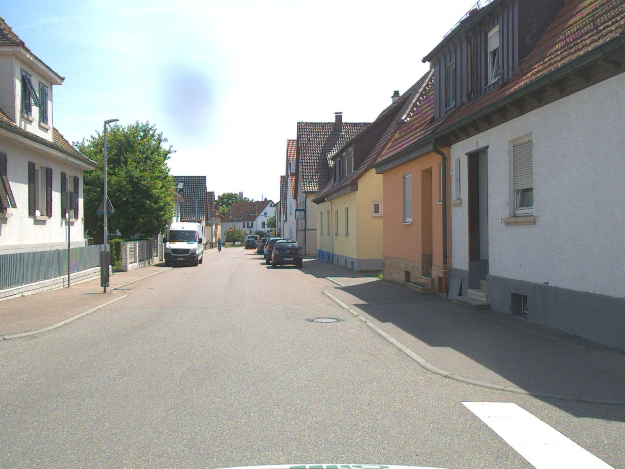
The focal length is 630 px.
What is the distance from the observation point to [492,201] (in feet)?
41.4

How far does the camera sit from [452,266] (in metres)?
15.1

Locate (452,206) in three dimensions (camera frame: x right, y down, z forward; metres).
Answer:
(3.34, -0.65, 15.11)

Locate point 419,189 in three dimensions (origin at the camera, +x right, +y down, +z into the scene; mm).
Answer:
(3015, -1197, 17770)

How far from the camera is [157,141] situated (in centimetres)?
3973

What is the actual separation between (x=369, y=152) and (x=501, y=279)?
20466 mm

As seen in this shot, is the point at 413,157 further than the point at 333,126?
No

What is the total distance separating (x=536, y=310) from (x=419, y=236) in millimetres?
7263

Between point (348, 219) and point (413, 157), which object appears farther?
point (348, 219)

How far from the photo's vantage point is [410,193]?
62.4 ft

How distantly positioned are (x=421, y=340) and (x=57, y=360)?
16.8 ft

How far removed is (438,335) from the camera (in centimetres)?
982

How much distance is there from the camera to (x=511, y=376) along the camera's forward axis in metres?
7.04

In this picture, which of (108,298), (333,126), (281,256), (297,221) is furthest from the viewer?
(297,221)

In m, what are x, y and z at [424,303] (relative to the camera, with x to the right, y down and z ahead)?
(2.49, 1.46, 14.01)

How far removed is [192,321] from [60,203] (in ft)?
47.6

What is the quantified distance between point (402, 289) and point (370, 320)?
20.3 ft

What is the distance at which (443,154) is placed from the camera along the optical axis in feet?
49.7

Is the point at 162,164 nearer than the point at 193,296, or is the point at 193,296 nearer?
the point at 193,296

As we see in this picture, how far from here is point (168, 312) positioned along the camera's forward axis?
13.3 meters

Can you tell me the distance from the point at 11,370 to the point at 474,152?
32.6 ft

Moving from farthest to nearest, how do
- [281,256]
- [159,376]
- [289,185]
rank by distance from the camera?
[289,185] > [281,256] > [159,376]

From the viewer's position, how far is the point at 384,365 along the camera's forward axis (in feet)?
25.5
